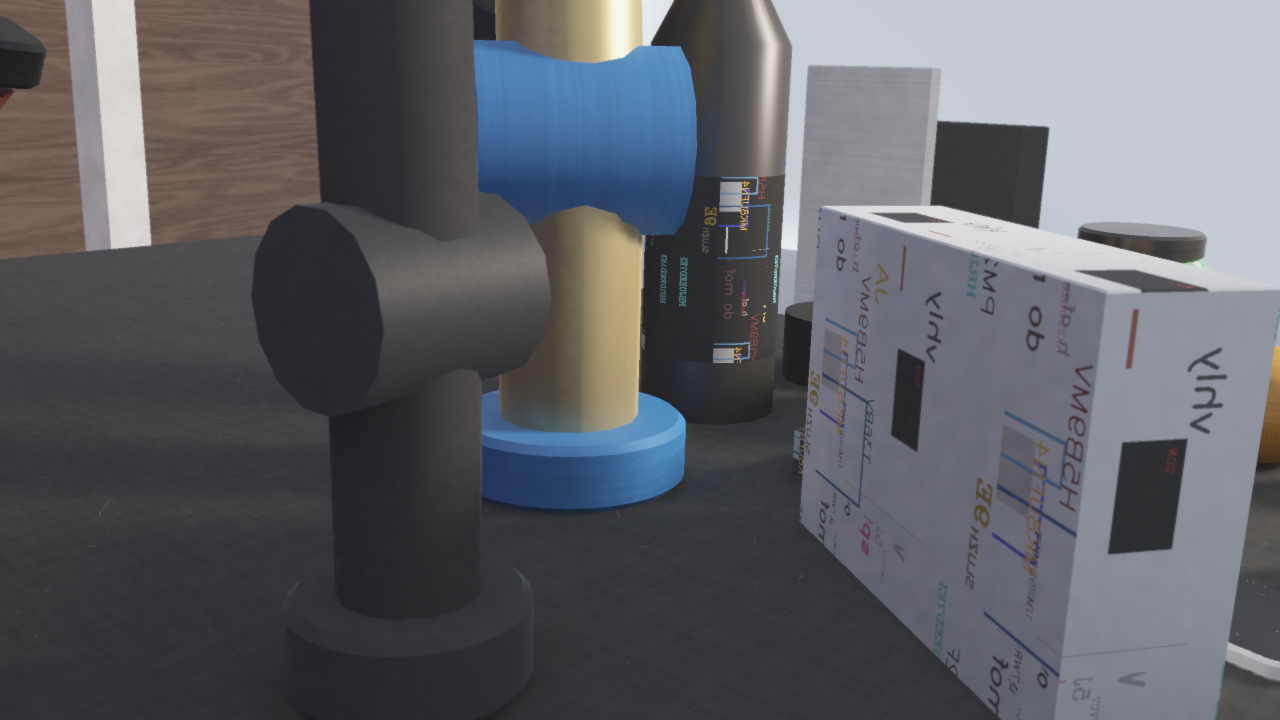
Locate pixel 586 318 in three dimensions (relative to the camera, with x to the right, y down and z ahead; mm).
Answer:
(-27, -21, 594)

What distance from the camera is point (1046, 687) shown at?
1.260 ft

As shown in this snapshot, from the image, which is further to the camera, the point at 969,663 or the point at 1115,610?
the point at 969,663

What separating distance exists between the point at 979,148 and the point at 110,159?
217.6cm

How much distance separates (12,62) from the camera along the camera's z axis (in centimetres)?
65.5

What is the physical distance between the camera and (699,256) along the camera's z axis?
2.379 ft

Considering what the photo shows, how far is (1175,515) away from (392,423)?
0.249m

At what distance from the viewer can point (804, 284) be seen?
9.534ft

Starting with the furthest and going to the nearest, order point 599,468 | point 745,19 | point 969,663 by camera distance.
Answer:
point 745,19, point 599,468, point 969,663

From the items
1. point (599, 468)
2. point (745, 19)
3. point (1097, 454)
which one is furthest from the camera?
point (745, 19)

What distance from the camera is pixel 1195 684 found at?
1.284 ft

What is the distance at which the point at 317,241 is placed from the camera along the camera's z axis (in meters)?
0.363

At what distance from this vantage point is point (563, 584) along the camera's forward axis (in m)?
0.511

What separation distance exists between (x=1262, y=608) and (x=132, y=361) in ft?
2.415

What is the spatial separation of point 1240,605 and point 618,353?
0.995 ft

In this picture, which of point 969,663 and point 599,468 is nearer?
point 969,663

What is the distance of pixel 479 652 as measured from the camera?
1.288 ft

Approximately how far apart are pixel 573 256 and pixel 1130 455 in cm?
29.9

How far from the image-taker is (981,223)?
502mm

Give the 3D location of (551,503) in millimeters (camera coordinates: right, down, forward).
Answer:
(-44, 71, 588)

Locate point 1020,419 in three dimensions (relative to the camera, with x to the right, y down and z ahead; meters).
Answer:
(0.126, 0.020, 0.394)

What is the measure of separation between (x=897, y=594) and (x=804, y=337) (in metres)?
0.371

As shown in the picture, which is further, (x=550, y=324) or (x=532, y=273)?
(x=550, y=324)
